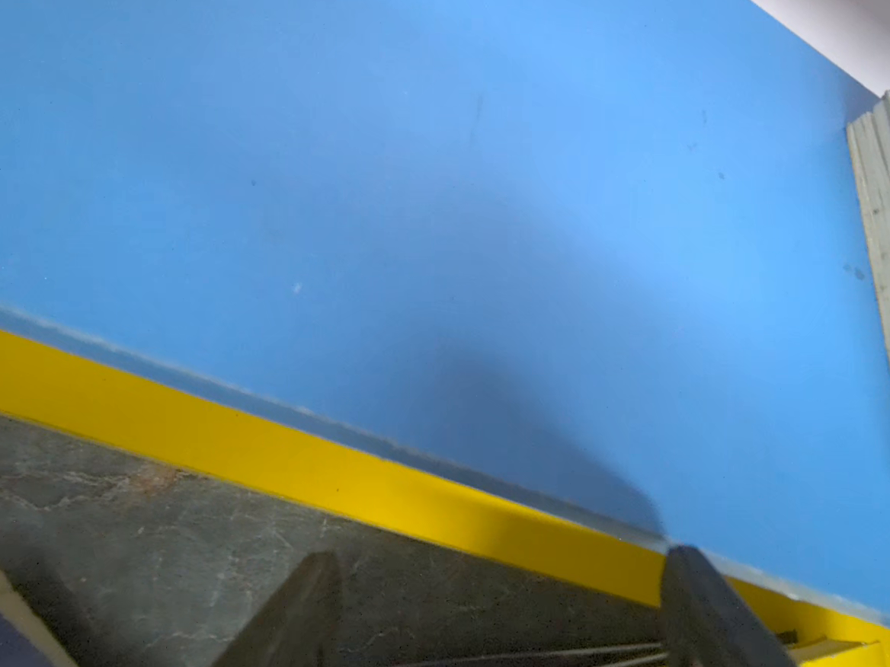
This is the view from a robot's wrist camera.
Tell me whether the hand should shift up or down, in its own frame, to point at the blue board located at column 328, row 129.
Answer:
Move the gripper up.
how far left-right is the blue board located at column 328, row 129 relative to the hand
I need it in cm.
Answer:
Maybe 3.2 cm left.
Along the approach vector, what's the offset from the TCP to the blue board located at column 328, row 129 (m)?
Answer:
0.049 m or so.
